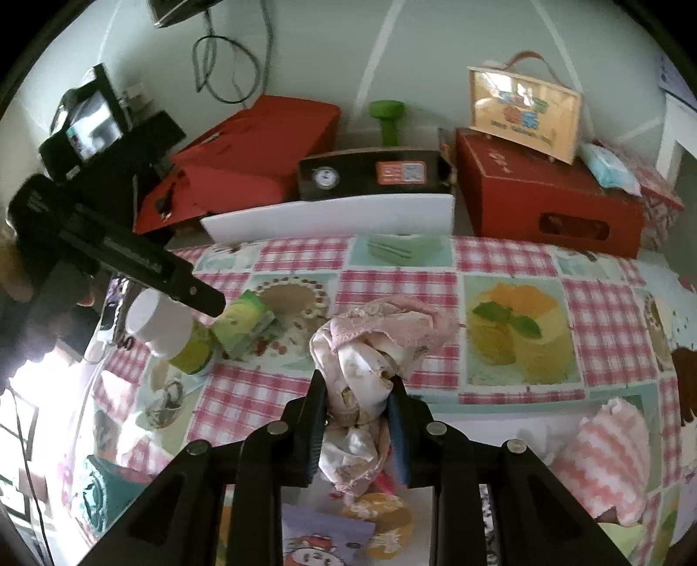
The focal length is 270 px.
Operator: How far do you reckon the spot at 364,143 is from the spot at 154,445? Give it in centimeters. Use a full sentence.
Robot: The spot at 154,445 lies at a distance from the spot at 364,143 of about 65.8cm.
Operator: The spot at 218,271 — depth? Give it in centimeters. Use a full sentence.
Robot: The depth of the spot at 218,271 is 33.9cm.
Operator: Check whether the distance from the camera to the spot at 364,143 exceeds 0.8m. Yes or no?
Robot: No.
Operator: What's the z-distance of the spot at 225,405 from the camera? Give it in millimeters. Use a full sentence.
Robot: In camera coordinates, the spot at 225,405 has a depth of 227mm.
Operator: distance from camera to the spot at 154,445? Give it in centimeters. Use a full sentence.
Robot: Along the camera's viewing axis, the spot at 154,445 is 20.7cm out.
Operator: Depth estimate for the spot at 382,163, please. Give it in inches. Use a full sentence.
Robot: From the lens, the spot at 382,163 is about 11.4in away.
